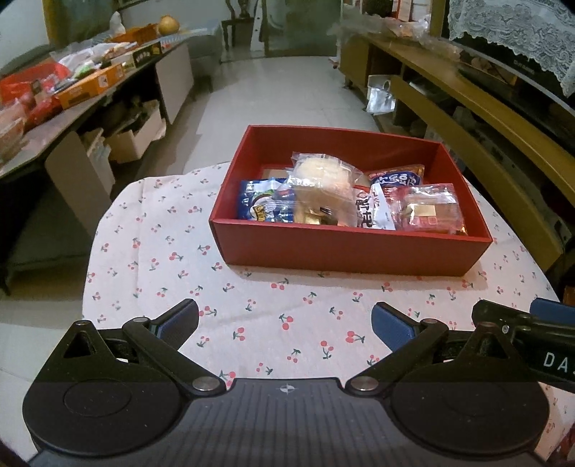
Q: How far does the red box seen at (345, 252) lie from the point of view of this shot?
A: 250 millimeters
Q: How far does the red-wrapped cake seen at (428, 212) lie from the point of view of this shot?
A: 245 millimeters
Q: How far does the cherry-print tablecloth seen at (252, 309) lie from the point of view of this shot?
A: 255 millimeters
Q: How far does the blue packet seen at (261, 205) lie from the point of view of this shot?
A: 284 millimeters
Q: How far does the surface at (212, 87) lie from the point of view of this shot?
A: 1492 millimeters
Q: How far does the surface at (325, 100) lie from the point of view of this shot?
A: 1269 millimeters
